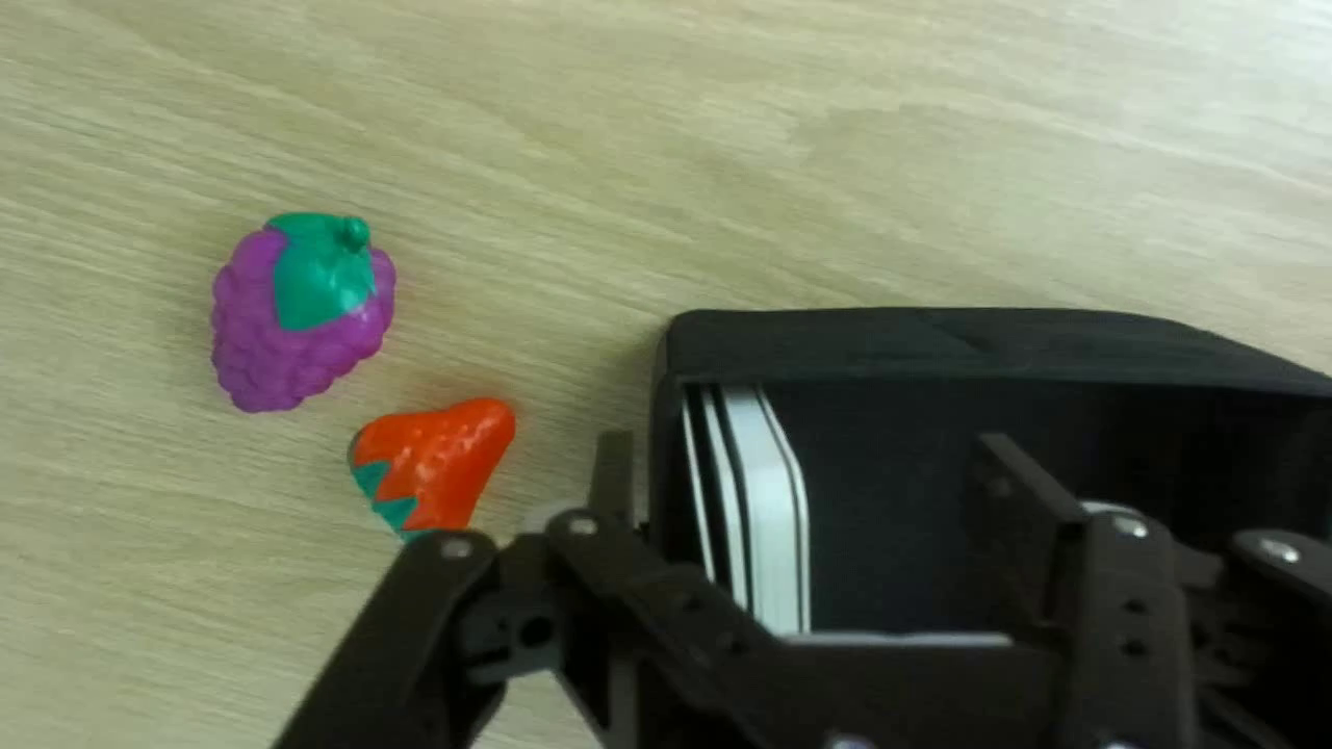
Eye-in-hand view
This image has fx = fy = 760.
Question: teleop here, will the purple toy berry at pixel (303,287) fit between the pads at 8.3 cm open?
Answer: Yes

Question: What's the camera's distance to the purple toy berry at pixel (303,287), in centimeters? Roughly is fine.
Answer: 20 cm

